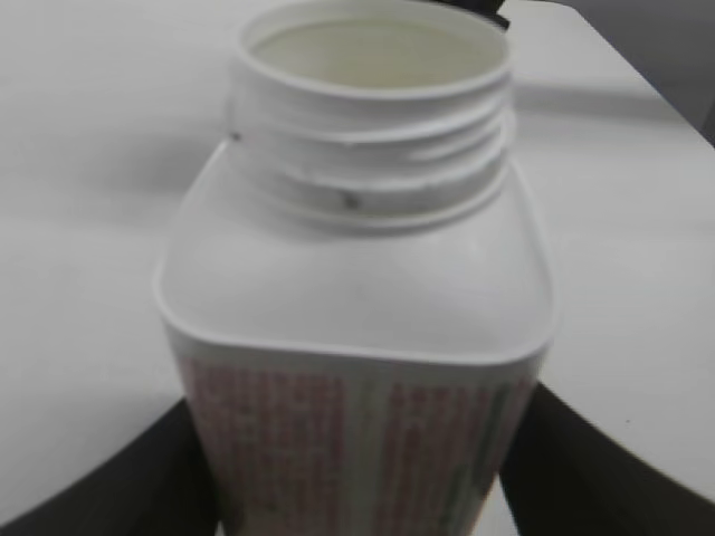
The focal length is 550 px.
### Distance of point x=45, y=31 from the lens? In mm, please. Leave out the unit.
371

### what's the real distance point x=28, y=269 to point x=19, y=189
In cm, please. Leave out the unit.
5.4

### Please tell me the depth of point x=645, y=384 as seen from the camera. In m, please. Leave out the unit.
0.166

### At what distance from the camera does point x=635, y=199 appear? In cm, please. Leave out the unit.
24.4

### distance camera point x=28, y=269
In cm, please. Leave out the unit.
18.5

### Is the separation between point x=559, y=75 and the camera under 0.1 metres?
Nope

